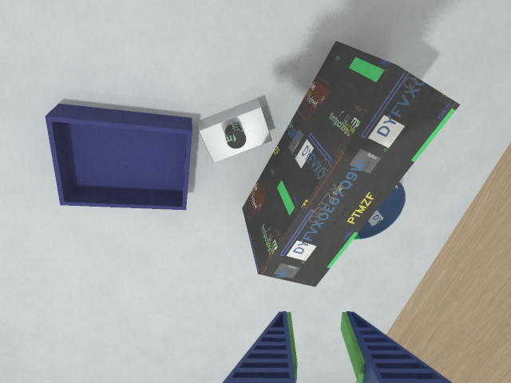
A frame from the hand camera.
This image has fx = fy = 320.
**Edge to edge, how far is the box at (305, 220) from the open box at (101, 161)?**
8.3 centimeters

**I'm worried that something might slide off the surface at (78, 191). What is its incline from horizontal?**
90 degrees

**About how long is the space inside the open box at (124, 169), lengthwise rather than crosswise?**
13.2 centimeters

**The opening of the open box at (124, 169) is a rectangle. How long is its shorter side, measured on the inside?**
9.7 centimeters

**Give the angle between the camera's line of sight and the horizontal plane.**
55 degrees

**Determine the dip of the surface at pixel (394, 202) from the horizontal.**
84 degrees

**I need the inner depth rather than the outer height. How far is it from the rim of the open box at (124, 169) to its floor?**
3.5 centimeters

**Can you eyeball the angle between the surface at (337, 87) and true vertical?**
0 degrees

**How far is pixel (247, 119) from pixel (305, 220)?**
13.0 centimeters

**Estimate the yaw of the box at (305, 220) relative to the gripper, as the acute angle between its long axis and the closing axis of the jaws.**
62 degrees

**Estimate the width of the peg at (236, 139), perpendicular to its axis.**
2.2 centimeters

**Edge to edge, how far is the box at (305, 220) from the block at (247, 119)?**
2.2 centimeters

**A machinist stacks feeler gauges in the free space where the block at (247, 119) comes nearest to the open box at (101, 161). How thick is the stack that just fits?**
0.7 centimeters

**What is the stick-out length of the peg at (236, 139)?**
2.0 centimeters

